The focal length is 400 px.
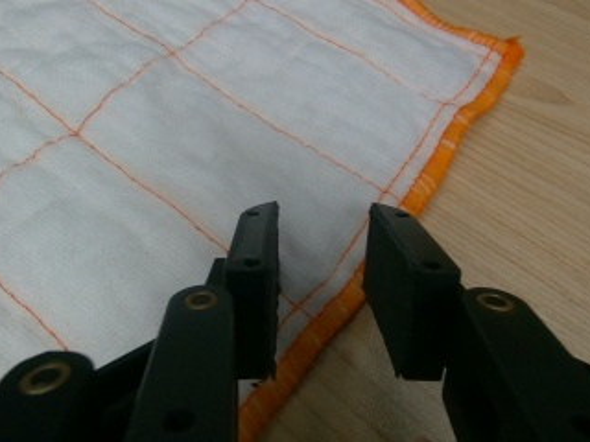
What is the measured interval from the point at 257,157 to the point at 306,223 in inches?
1.09

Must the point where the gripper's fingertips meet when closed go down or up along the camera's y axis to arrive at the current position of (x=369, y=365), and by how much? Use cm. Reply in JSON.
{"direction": "down", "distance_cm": 3.1}

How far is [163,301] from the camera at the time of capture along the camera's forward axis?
0.106m

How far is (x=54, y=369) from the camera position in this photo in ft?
0.184

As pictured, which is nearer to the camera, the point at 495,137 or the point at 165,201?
the point at 165,201

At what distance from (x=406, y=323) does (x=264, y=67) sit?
108 mm

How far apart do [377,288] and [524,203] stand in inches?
2.78

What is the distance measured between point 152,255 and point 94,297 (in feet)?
0.060

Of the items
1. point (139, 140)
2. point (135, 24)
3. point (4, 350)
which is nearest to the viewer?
point (4, 350)

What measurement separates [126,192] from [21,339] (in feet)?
0.156

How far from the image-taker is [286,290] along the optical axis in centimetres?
11.1

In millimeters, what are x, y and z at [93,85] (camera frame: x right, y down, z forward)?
(-70, -47, 135)

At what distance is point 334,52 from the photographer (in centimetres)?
15.2

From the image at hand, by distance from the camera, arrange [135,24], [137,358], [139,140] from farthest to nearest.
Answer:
[135,24] > [139,140] > [137,358]

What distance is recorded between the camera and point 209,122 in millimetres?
133

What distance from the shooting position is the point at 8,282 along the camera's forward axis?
0.343 ft

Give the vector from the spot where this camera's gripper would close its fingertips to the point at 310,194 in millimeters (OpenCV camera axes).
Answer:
(-1, -15, 12)

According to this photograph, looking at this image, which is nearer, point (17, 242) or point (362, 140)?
point (17, 242)

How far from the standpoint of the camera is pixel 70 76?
0.136m

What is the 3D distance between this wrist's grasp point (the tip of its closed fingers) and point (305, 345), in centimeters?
2.7

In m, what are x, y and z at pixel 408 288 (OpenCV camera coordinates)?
(0.020, 0.012, 0.073)

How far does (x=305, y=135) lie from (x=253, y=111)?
0.020 meters

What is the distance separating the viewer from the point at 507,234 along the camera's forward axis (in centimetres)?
12.5

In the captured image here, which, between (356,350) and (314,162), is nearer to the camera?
(356,350)

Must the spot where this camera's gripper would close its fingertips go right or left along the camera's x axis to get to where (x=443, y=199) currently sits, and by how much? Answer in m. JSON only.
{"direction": "right", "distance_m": 0.041}

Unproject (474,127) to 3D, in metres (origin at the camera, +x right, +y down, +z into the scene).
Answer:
(0.063, -0.033, 0.142)

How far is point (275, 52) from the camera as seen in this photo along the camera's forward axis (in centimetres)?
14.9
